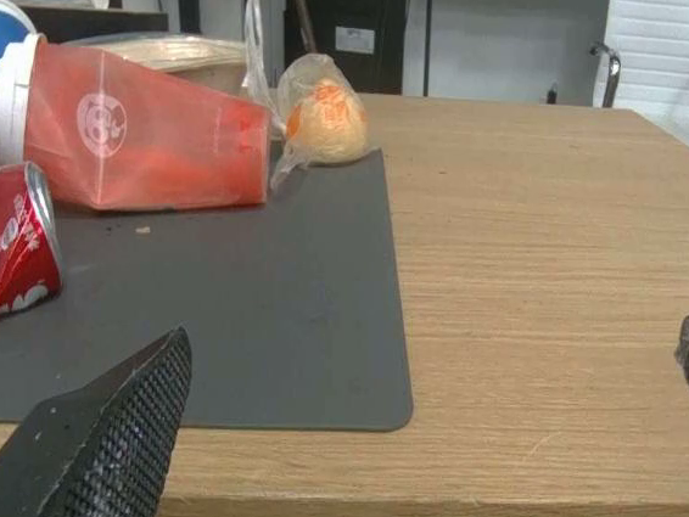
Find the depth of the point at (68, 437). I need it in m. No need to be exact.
I'd say 0.09 metres.
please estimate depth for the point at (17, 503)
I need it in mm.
Roughly 75 millimetres.
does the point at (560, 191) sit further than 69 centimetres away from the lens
No.
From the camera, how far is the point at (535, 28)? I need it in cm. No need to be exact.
285 centimetres or so.
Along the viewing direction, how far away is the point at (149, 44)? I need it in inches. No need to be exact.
It's 23 inches away.
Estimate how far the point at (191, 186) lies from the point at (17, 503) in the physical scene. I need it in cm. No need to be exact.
Around 37 centimetres, point to point.
